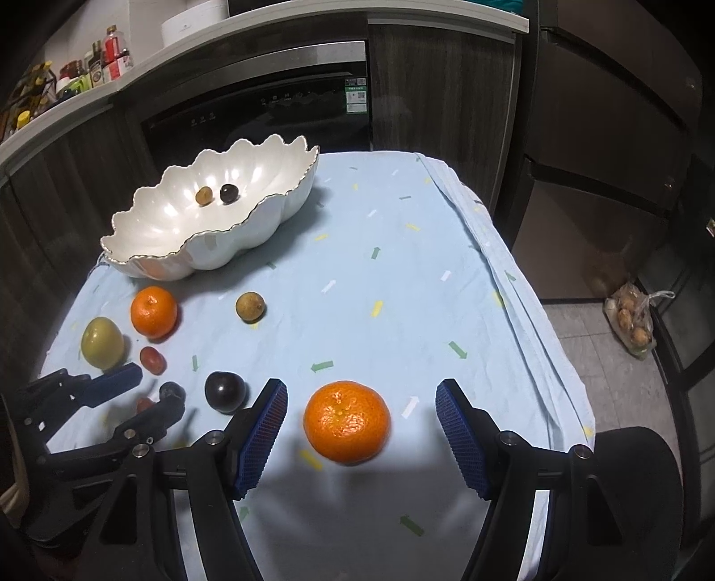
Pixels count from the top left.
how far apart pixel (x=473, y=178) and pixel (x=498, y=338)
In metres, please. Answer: Roughly 0.568 m in a straight line.
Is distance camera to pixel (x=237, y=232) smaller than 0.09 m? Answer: no
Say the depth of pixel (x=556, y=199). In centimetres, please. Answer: Estimated at 47.7 cm.
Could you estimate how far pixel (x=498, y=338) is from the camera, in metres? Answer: Approximately 0.173 m.
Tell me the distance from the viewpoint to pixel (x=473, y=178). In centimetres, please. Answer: Around 58.7 cm.
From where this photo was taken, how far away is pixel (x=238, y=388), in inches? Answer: 5.9 in or so.
